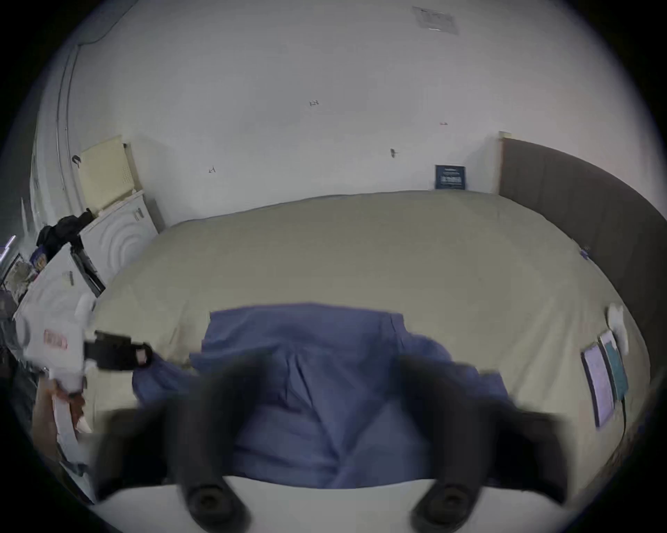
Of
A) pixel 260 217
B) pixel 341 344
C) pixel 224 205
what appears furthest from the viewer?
pixel 224 205

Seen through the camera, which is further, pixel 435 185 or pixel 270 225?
pixel 435 185

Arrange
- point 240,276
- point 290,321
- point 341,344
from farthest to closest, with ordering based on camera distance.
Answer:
point 240,276
point 290,321
point 341,344

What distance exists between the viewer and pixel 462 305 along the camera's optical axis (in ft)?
0.95

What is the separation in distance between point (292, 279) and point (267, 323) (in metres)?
0.13

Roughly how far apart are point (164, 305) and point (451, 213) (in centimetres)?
91.2

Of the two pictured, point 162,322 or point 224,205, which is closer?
point 162,322

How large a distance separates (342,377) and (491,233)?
55.6cm

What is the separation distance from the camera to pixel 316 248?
506mm

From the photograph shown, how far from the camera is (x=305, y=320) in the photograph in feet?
0.93

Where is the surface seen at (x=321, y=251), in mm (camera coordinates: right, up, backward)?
(-30, 40, -490)

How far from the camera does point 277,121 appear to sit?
2.462 feet

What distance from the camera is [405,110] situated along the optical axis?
67.6cm

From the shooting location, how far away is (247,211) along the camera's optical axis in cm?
92.4

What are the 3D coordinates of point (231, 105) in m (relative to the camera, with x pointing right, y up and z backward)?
(-0.515, 0.817, -0.686)

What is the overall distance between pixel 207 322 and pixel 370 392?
0.33m

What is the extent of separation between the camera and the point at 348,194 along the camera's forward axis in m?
0.88

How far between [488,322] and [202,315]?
540 mm

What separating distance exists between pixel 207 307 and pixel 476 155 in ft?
4.14

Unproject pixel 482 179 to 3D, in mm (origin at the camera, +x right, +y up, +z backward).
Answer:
(797, 471, -796)

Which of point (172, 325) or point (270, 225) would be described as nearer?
point (172, 325)

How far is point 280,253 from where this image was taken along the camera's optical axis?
511 millimetres

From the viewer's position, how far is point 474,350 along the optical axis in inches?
8.74
